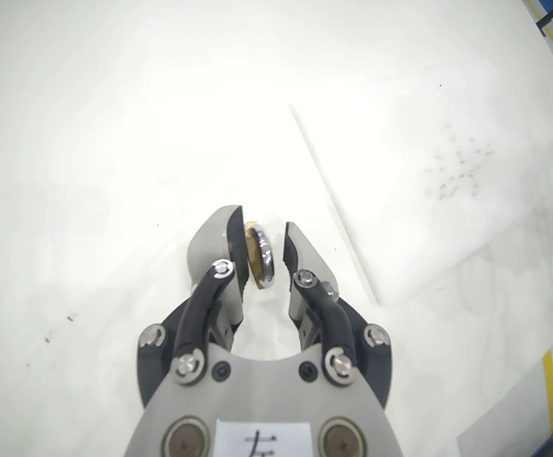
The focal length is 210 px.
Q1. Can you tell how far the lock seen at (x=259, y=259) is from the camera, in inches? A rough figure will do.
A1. 5 inches

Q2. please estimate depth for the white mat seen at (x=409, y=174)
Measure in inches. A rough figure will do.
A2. 8 inches

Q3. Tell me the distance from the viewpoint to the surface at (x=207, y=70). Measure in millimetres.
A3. 172 millimetres

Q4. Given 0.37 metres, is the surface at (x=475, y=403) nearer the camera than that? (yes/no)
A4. yes

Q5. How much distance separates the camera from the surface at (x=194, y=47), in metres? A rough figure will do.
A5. 0.17 metres

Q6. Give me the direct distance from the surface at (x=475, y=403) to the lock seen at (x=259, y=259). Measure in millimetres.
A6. 293 millimetres

